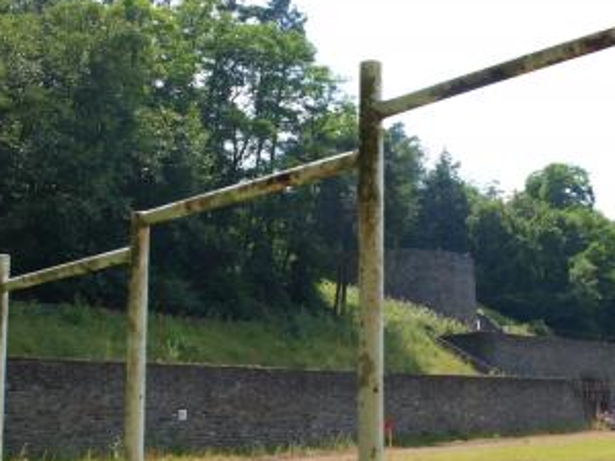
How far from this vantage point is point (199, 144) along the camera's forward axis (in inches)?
1465

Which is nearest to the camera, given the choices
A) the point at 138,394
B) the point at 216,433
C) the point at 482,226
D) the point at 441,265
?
the point at 138,394

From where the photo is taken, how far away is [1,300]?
505 centimetres

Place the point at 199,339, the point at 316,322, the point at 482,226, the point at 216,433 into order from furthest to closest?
the point at 482,226
the point at 316,322
the point at 199,339
the point at 216,433

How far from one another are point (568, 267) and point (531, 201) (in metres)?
11.8

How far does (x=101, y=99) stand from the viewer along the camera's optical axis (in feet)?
111

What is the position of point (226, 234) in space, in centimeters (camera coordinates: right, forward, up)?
(-318, 3772, -20)

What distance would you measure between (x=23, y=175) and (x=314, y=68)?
1565 centimetres

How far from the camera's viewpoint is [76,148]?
32333mm

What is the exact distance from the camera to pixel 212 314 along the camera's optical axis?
35.6 m

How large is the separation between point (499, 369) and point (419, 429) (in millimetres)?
12519

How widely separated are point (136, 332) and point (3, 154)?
29.4 meters

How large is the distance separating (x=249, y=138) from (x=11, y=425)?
22.3 metres

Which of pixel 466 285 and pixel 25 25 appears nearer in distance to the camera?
pixel 25 25

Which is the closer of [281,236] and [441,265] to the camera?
[281,236]

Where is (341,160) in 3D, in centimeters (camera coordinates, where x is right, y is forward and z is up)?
(11, 303, 22)

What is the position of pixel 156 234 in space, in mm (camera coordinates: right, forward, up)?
(-5624, 35995, -197)

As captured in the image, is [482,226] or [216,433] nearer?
[216,433]

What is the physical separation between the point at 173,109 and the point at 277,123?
4867 millimetres

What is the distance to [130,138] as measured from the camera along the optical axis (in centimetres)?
3409

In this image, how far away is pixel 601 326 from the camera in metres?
64.6

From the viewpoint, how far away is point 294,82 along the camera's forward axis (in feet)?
140

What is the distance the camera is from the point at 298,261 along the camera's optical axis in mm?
40979
